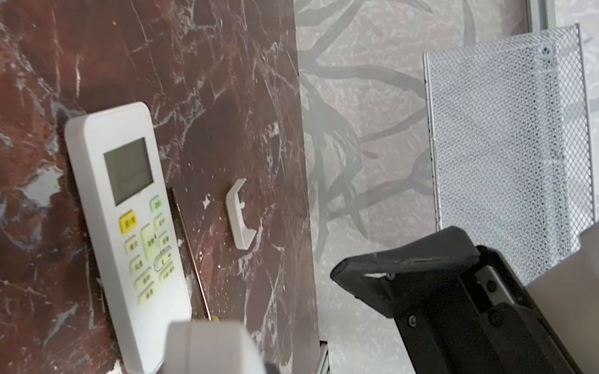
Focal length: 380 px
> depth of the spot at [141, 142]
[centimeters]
Around 19.2 centimeters.
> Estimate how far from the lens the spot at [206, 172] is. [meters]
Around 0.302 meters.
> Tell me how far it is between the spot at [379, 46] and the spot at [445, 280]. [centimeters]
Around 55.3 centimeters.
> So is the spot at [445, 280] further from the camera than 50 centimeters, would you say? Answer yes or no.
No.
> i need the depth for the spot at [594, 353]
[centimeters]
Around 20.0 centimeters.
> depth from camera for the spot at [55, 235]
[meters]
Around 0.153 meters.
